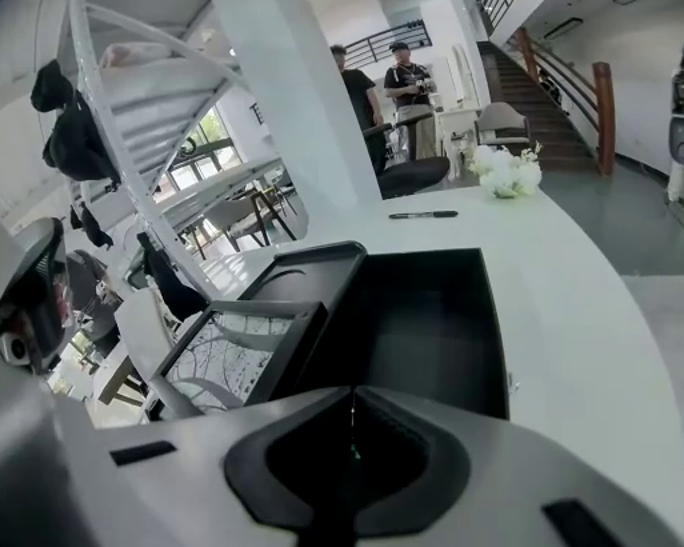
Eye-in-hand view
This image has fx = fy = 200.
Point x=343, y=256 further away than point x=518, y=162? Answer: no
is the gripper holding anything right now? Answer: no, nothing that i can see
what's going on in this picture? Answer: a gripper is over a white table with an open black box, a pen and some white flowers on it, in a bright room with a staircase and two people in the background.
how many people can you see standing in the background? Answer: there are two people standing back there.
I want to know how far point x=286, y=334 is from the camera. Answer in a sentence. Answer: From the viewpoint of this photo, point x=286, y=334 is 5.0 inches away.
What's the range from the camera to point x=424, y=184? Tell me briefly. Answer: In camera coordinates, point x=424, y=184 has a depth of 34.6 inches.
What depth would a depth sensor at the camera report for the spot near x=436, y=315? Answer in a sentence. Answer: The distance between the lens and the spot near x=436, y=315 is 7.3 inches.
